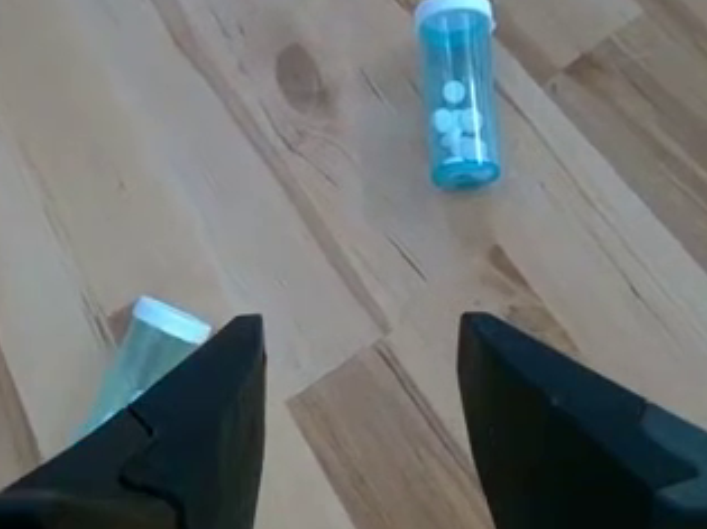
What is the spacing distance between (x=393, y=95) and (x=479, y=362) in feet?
0.59

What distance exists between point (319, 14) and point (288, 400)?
0.481ft

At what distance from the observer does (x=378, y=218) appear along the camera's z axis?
25.1 cm

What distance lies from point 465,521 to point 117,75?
8.44 inches

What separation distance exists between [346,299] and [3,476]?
14.1cm

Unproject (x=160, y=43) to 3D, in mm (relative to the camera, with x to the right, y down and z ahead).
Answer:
(-80, -92, 291)

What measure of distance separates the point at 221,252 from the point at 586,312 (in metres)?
0.12

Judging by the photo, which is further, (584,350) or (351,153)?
(351,153)

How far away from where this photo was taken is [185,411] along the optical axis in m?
0.07

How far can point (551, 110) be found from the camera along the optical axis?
9.71 inches

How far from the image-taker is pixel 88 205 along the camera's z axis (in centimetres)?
28.0

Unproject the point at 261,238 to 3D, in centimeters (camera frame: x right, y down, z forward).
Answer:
(-3.3, -1.0, 25.9)

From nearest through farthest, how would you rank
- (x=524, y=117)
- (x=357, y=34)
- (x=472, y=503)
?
(x=472, y=503), (x=524, y=117), (x=357, y=34)

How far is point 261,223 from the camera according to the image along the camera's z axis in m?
0.26

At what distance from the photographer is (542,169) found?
0.796ft

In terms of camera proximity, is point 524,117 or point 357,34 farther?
point 357,34

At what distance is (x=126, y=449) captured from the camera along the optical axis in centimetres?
6.6

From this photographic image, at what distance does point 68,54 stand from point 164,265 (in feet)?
0.37

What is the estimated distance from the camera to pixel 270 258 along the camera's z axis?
0.26 meters

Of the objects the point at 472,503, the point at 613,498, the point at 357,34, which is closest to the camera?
the point at 613,498

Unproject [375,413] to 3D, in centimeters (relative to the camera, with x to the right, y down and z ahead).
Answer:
(0.7, 4.7, 23.5)

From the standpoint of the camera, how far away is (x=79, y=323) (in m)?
0.27

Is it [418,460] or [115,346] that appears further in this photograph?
[115,346]
